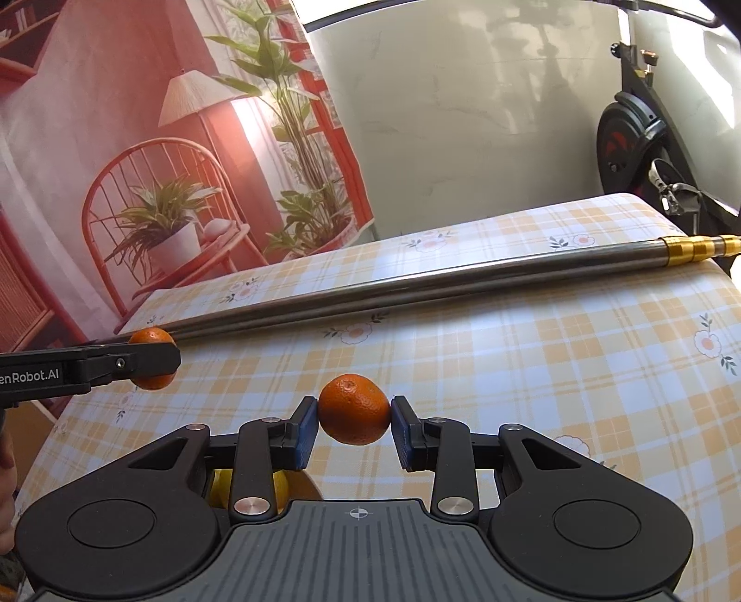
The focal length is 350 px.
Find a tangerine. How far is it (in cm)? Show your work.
Location: (353, 410)
Edges: (354, 374), (354, 444)
Apparent size = 444 - 374 = 70 px
True size: about 2.9 cm
Distance = focal length * true size / apparent size = 350 * 2.9 / 70 = 14.5 cm
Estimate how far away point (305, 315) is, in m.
0.360
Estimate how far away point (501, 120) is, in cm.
106.9
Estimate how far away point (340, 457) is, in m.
0.233
